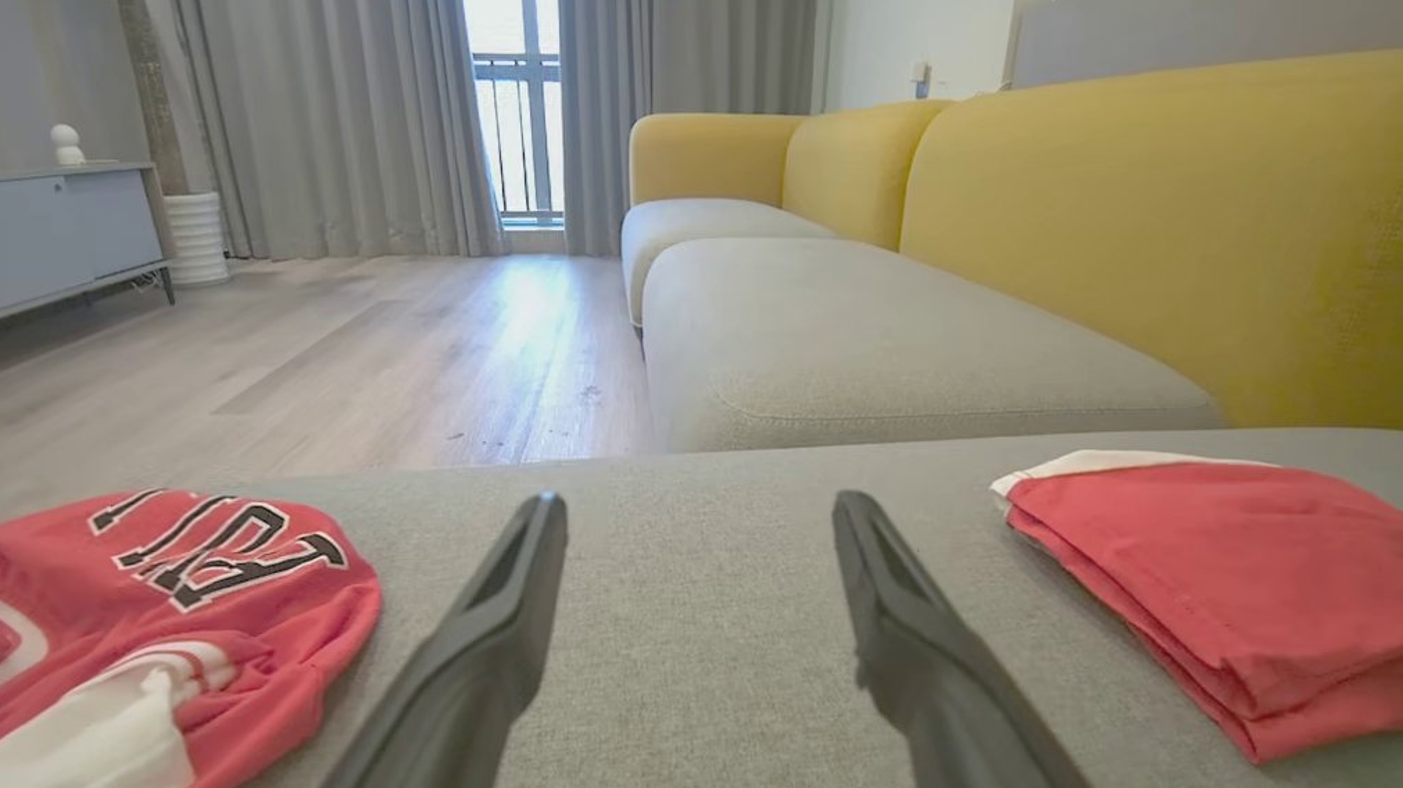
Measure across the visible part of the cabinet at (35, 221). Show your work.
True size ≈ 34.1 cm
Endpoints: (24, 176), (54, 297)
Size in pixels = √((54 − 24)² + (297 − 176)²) = 125 px
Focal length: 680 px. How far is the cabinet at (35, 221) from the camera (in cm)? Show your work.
Distance from the camera = focal length × true size / size in pixels = 680 × 34.1 / 125 = 185.5 cm
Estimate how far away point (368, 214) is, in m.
3.476
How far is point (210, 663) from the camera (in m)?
0.219
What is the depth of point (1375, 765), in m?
0.212
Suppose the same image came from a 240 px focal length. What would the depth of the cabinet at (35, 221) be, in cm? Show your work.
Distance from the camera = focal length × true size / size in pixels = 240 × 34.1 / 125 = 65.5 cm
